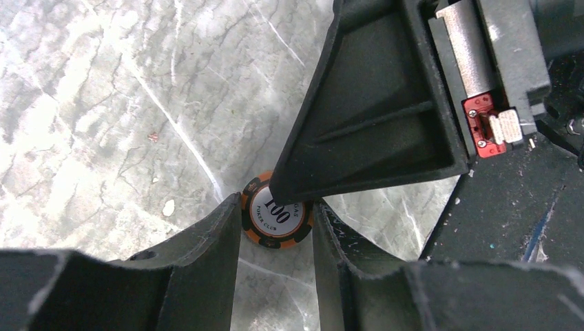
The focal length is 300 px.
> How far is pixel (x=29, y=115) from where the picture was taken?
13.8 cm
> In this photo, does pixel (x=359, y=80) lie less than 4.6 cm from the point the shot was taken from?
no
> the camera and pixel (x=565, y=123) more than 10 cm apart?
yes
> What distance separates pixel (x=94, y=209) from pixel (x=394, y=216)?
15.8 cm
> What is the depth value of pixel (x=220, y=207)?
12.2 cm
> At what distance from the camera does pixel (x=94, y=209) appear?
14.0 cm
